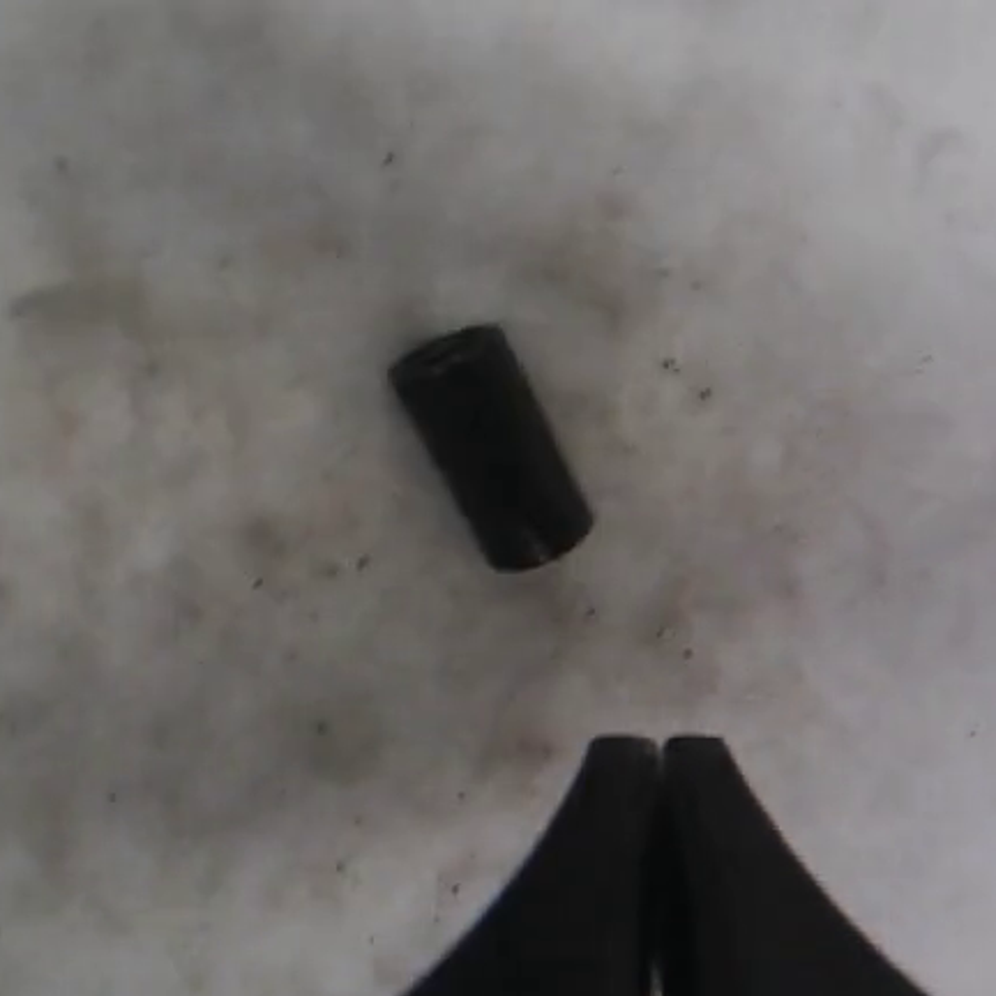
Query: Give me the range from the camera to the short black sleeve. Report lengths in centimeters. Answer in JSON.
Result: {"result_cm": 15.8}
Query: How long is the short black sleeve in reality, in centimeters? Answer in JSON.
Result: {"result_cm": 3.6}
